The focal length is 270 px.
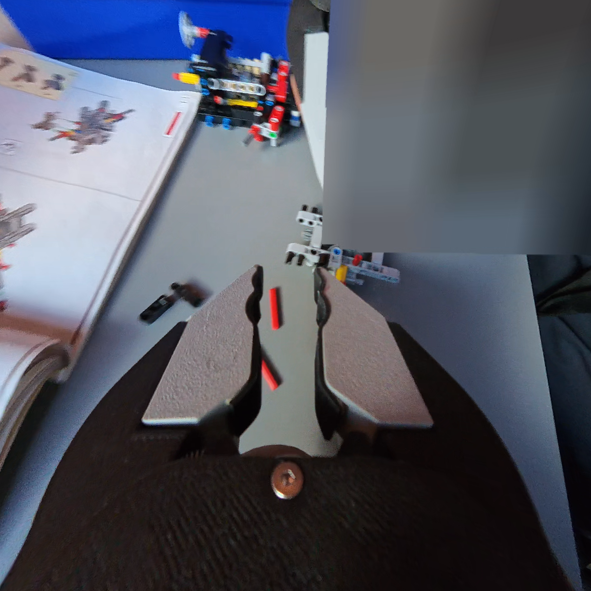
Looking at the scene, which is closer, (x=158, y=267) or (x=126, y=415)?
(x=126, y=415)

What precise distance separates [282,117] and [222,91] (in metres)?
0.065

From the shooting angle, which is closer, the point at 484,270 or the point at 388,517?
the point at 388,517

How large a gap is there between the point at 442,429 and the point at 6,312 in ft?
0.808

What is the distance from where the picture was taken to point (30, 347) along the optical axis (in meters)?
0.140

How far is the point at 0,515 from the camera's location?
13.8 cm

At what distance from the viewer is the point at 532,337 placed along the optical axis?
220mm

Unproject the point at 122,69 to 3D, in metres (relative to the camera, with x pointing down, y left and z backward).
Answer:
(-0.230, 0.177, -0.264)

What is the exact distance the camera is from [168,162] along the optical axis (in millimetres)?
225

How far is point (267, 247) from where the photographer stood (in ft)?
0.710

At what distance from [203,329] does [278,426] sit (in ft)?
0.366

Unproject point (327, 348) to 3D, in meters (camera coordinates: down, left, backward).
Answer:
(0.016, -0.010, -0.084)

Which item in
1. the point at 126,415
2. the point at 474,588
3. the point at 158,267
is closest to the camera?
the point at 474,588

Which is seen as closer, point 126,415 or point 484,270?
point 126,415

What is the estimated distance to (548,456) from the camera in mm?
189

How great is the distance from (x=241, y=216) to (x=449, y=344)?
0.195 metres

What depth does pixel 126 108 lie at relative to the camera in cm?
24.2

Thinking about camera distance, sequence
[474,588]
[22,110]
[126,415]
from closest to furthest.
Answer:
[474,588]
[126,415]
[22,110]

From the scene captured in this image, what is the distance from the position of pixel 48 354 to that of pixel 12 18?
305 mm

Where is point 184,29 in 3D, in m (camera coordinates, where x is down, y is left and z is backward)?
(-0.230, 0.096, -0.226)

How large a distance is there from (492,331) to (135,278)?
279 mm

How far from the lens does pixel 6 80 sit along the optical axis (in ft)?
0.764

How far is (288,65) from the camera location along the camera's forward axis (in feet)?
0.837
